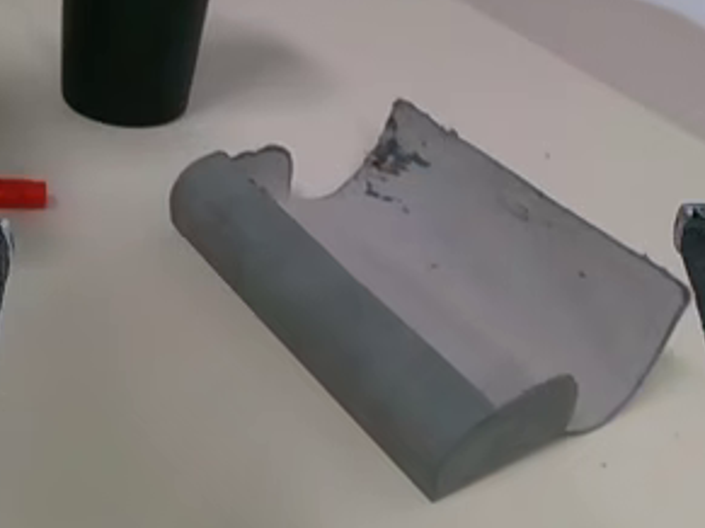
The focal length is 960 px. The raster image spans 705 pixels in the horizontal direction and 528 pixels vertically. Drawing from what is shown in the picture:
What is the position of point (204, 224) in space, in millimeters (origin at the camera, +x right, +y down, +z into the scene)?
(-52, -14, 337)

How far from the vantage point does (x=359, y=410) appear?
29.3cm

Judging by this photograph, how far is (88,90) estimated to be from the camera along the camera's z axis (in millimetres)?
424

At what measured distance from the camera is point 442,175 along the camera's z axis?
0.394 meters

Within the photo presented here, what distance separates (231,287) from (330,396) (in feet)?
0.192

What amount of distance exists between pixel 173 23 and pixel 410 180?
12.4 cm

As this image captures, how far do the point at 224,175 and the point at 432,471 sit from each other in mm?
130

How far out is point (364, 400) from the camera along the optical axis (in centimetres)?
28.8

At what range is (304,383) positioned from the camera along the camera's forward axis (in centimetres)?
31.3

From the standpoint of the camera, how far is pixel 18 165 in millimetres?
387

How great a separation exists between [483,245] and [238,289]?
0.101 meters

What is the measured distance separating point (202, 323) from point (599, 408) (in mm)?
135

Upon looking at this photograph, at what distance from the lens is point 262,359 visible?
0.318m

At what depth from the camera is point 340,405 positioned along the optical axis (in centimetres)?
30.8

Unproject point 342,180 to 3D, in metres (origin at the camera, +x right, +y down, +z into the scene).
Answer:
(-0.005, -0.038, 0.434)

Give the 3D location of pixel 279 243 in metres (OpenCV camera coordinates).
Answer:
(-0.024, -0.007, 0.320)

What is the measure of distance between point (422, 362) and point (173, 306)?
9.5 cm

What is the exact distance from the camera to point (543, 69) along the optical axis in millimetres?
627
